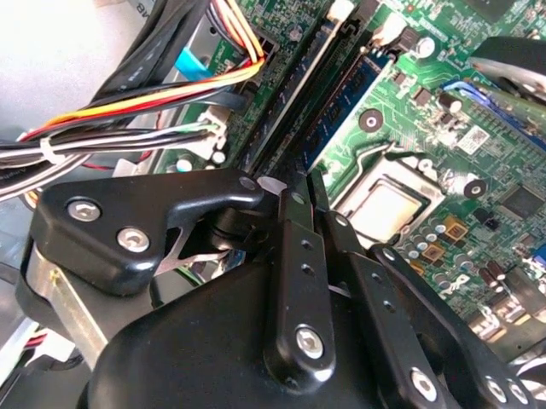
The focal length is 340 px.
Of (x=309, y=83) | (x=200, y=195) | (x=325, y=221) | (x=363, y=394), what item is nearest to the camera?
(x=363, y=394)

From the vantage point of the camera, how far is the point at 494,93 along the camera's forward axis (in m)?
0.127

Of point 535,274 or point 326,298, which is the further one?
point 535,274

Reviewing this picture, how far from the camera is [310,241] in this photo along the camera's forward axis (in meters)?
0.099

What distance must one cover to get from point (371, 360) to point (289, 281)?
2.5 cm

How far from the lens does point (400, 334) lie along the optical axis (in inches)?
3.09

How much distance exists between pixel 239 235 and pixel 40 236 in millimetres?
58

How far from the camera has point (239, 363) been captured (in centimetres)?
6.3

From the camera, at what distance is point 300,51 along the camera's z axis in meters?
0.146

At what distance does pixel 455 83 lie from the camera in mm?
142

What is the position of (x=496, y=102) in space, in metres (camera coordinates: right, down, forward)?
(0.096, -0.043, 0.143)

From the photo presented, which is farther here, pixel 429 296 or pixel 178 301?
pixel 429 296

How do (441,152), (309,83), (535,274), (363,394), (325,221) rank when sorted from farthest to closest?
1. (535,274)
2. (441,152)
3. (309,83)
4. (325,221)
5. (363,394)

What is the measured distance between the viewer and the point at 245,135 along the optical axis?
6.60 inches

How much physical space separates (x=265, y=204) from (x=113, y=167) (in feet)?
0.377

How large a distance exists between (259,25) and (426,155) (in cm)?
10.5

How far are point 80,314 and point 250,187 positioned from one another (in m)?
0.065

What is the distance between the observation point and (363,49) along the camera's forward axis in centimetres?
14.2

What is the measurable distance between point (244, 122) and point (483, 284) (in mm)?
192

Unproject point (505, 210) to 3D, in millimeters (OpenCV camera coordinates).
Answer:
(135, 5, 194)

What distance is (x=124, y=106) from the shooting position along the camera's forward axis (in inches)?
4.33

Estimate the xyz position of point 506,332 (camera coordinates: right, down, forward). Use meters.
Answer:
(0.164, 0.092, 0.233)
